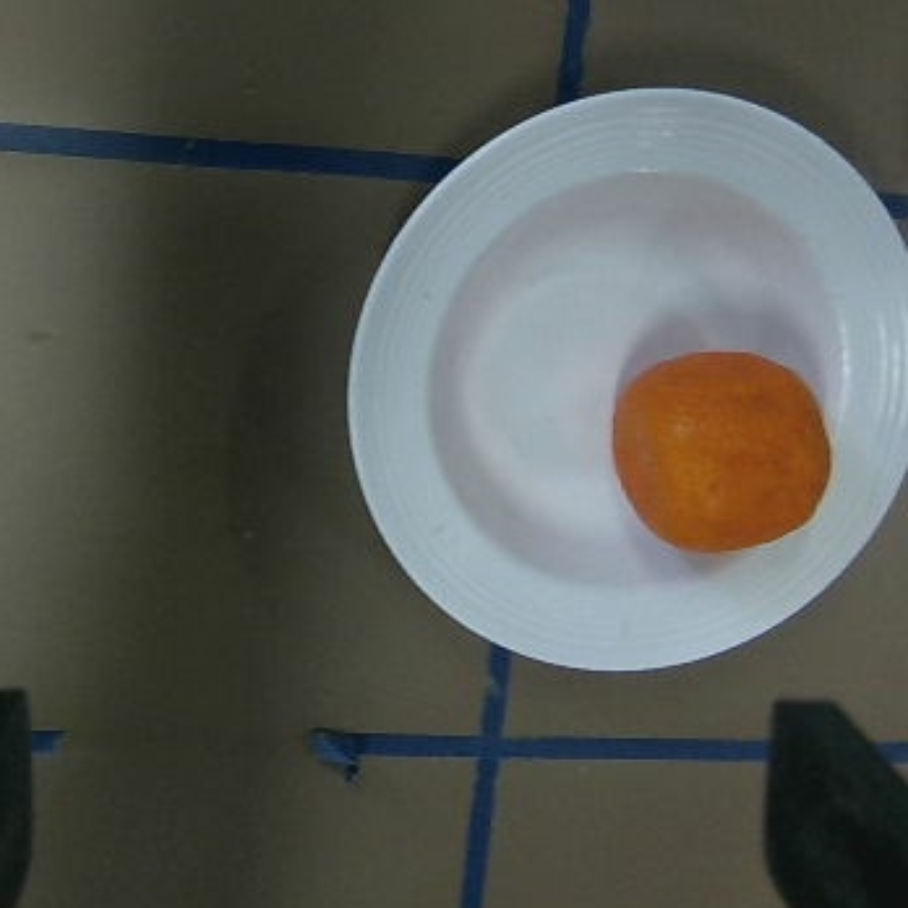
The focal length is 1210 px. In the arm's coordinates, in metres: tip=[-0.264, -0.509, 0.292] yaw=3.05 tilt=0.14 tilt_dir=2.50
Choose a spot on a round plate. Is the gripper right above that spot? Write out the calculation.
Round plate: at (637, 228)
Spot straight below the gripper: (227, 317)
Offset right in the image ~ 0.155 m
Offset up in the image ~ 0.030 m
Image right, in the arm's axes = (cos(yaw), sin(yaw)) = (cos(3.05), sin(3.05)) = (-0.996, 0.091)
Image up, in the arm's axes = (-sin(yaw), cos(yaw)) = (-0.091, -0.996)
Move = offset right * image right + offset up * image up = 0.155 * (-0.996, 0.091) + 0.030 * (-0.091, -0.996) = (-0.157, -0.016) m
New position = tip + move = (-0.264, -0.509) + (-0.157, -0.016) = (-0.421, -0.525) m
Distance to move = sqrt((-0.157)**2 + (-0.016)**2) = 0.158 m
Lined up (within 0.02 m)? 0.158 >= 0.02, so no
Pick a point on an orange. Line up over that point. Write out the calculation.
Orange: at (718, 437)
Spot straight below the gripper: (227, 317)
Offset right in the image ~ 0.168 m
Offset up in the image ~ -0.039 m
Image right, in the arm's axes = (cos(yaw), sin(yaw)) = (cos(3.05), sin(3.05)) = (-0.996, 0.091)
Image up, in the arm's axes = (-sin(yaw), cos(yaw)) = (-0.091, -0.996)
Move = offset right * image right + offset up * image up = 0.168 * (-0.996, 0.091) + (-0.039) * (-0.091, -0.996) = (-0.164, 0.054) m
New position = tip + move = (-0.264, -0.509) + (-0.164, 0.054) = (-0.428, -0.455) m
Distance to move = sqrt((-0.164)**2 + 0.054**2) = 0.173 m
Already lined up (within 0.02 m)? 0.173 >= 0.02, so no
